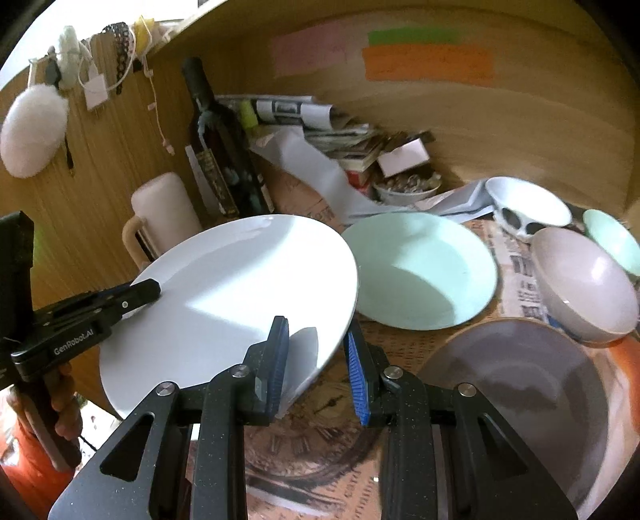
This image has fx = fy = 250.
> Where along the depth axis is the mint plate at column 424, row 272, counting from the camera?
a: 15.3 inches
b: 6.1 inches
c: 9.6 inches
c: 9.6 inches
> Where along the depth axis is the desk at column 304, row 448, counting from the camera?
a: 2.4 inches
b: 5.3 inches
b: 5.3 inches
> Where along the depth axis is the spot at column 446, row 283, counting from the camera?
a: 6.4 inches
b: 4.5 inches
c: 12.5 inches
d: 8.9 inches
d: 8.9 inches
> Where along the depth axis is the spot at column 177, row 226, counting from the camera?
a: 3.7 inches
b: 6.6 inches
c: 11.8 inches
c: 11.8 inches
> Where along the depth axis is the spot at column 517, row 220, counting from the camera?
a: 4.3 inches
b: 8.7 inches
b: 8.7 inches
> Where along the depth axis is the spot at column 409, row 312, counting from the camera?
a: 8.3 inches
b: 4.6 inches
a: 8.3 inches
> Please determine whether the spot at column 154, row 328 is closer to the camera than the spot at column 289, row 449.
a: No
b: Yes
a: No
